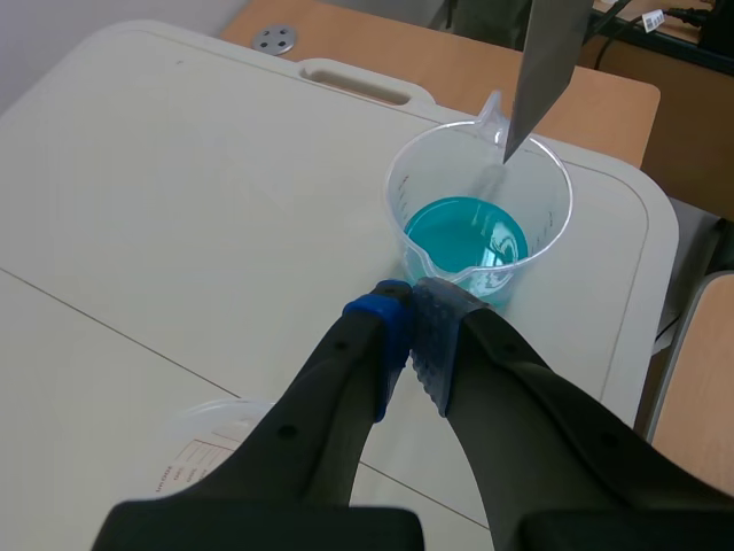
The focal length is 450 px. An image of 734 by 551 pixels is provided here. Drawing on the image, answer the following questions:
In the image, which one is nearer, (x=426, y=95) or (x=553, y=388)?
(x=553, y=388)

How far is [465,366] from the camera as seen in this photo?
0.332 feet

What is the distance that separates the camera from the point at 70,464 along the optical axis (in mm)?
263

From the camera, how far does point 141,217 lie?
0.339 metres

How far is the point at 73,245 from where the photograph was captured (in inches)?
13.03

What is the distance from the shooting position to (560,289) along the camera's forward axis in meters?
0.291

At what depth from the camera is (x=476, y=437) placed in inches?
3.82

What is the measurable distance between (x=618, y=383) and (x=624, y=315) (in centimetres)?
4.5

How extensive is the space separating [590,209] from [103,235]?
13.97 inches

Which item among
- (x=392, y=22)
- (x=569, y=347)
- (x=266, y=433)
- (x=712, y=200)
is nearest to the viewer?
(x=266, y=433)

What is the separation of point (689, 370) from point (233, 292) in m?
0.486

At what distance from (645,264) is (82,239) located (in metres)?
0.398

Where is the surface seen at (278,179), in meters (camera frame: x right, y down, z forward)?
(-0.071, -0.081, 0.347)

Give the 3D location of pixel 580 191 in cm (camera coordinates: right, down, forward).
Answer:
(15.2, -6.8, 32.5)

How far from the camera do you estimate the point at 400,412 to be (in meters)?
0.264

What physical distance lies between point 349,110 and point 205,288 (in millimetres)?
189

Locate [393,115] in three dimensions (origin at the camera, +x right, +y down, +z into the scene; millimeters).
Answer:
(19, -139, 372)

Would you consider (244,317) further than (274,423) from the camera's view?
Yes

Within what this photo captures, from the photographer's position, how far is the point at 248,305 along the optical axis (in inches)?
11.83

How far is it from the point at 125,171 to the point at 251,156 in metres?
0.103

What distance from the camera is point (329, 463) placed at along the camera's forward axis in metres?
0.069

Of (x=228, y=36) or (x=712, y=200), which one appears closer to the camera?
(x=228, y=36)

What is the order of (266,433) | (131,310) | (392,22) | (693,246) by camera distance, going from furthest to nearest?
(693,246), (392,22), (131,310), (266,433)
